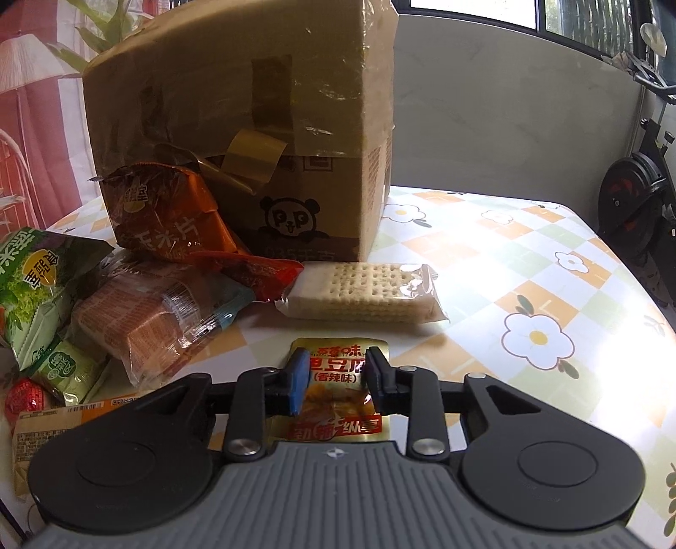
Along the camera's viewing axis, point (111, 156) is 23.5 centimetres out.
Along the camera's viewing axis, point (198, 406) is 7.3 centimetres out.
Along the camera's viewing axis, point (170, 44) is 16.0 centimetres out.
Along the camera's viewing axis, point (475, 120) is 121.0 centimetres out.
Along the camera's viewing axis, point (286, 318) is 21.4 centimetres out.
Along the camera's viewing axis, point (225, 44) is 15.8 centimetres out.
